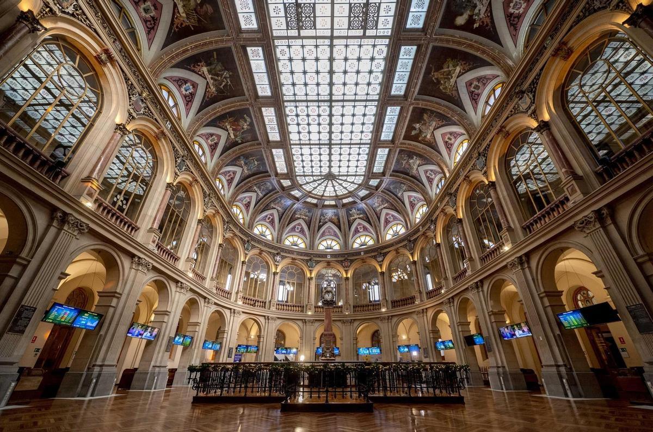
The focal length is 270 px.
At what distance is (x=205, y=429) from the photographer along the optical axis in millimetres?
4902

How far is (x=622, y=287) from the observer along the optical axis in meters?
7.33

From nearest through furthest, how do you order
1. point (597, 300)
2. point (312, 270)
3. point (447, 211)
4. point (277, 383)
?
point (277, 383) < point (597, 300) < point (447, 211) < point (312, 270)

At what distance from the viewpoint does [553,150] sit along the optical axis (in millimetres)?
9734

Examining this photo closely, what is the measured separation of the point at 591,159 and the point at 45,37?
1758 cm

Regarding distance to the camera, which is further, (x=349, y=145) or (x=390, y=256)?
(x=390, y=256)

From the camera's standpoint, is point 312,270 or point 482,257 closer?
point 482,257

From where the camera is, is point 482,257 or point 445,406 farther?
point 482,257

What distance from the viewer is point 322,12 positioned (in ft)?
42.5

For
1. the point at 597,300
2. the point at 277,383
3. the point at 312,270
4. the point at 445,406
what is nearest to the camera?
the point at 445,406

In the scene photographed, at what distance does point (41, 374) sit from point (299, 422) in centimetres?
1517

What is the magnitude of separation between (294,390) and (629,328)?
957 cm

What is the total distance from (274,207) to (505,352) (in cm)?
2032

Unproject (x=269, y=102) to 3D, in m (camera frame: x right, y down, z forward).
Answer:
(-3.57, -7.11, 16.78)

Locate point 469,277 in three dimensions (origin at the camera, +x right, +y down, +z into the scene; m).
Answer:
(7.92, 3.41, 14.82)

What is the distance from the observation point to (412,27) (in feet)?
43.1

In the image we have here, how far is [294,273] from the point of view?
2598 centimetres

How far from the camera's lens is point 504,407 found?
7.31m

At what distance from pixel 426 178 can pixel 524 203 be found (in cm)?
929

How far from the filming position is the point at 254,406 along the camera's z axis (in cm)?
774

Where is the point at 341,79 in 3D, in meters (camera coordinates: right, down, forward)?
(0.89, -8.06, 15.83)

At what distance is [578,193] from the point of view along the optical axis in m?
8.59

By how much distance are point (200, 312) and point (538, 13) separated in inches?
877
